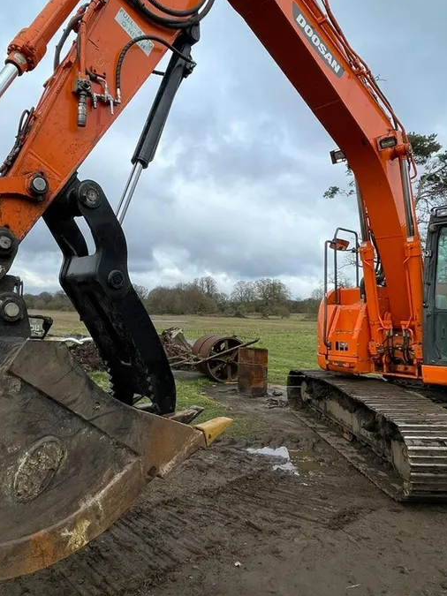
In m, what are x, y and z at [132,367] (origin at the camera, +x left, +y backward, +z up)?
(0.53, -2.76, -0.40)

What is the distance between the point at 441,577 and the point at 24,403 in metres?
2.93

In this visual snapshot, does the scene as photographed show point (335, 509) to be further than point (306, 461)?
No

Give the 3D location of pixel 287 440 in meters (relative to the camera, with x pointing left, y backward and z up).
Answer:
(-0.80, -6.52, -1.84)

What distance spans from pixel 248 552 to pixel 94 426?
190 cm

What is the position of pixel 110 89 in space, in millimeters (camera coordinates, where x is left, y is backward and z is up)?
(667, -2819, 1224)

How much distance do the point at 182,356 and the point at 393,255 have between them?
6485mm

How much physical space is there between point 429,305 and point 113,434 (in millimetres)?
4660

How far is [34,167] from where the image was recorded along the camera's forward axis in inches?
97.2

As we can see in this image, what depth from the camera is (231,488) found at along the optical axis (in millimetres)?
4697

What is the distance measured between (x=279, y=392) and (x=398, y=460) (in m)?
5.49

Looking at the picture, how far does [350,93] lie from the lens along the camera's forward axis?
536 cm

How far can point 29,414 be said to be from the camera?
1.99m

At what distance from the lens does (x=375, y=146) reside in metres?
5.68

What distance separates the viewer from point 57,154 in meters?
2.55

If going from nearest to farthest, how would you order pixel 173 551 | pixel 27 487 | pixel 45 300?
pixel 27 487 → pixel 173 551 → pixel 45 300

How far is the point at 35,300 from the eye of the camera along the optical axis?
2232 inches

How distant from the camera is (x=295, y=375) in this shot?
853 centimetres

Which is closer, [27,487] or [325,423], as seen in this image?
[27,487]

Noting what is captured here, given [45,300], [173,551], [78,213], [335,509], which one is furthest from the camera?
[45,300]

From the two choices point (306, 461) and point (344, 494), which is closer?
point (344, 494)

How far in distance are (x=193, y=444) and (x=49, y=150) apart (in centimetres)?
171

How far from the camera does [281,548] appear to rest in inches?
140
